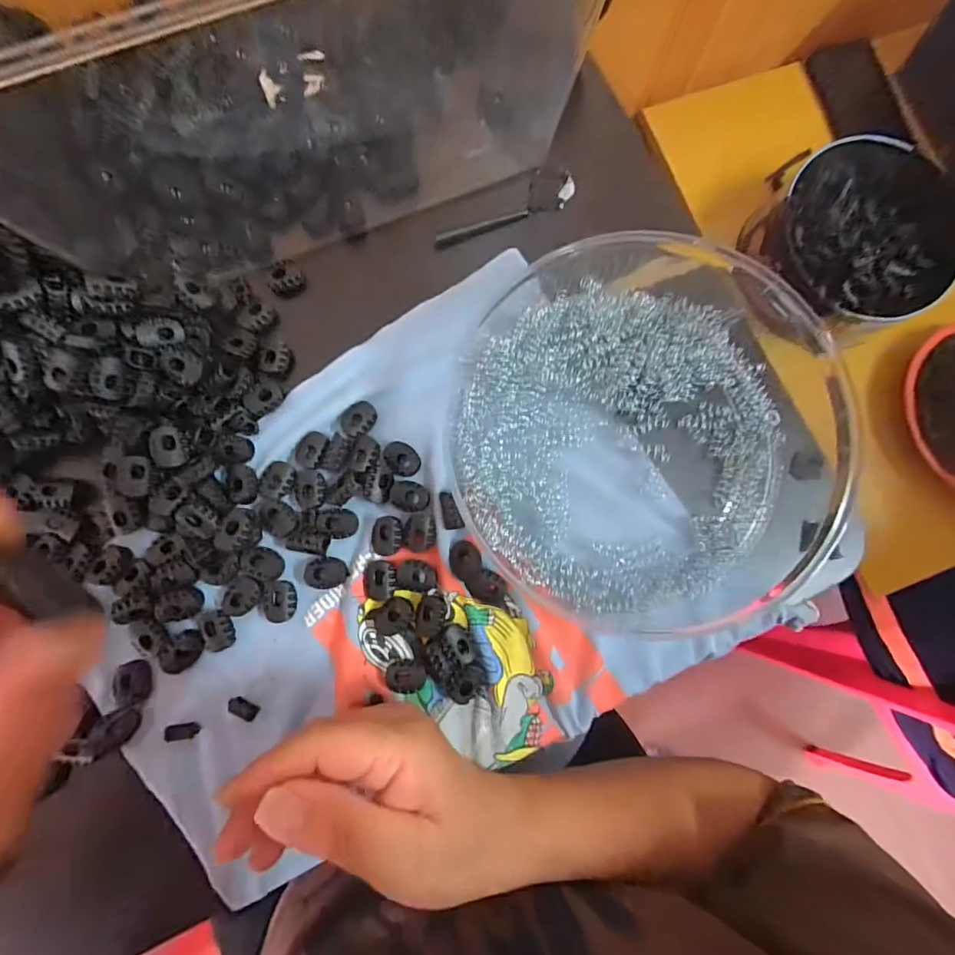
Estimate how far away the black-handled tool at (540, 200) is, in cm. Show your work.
Edges: (435, 237), (576, 187)
Physical span across the line of sight ≈ 9.7 cm
Apparent span = √((576 − 435)² + (237 − 187)²) = 150 px
Focal length ≈ 470 px
Depth = focal length × physical span / apparent span = 470 × 9.7 / 150 = 30.4 cm
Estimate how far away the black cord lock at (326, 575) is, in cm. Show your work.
Edges: (303, 573), (348, 573)
Physical span across the line of sight ≈ 2.5 cm
Apparent span = 348 − 303 = 45 px
Depth = focal length × physical span / apparent span = 470 × 2.5 / 45 = 26.1 cm
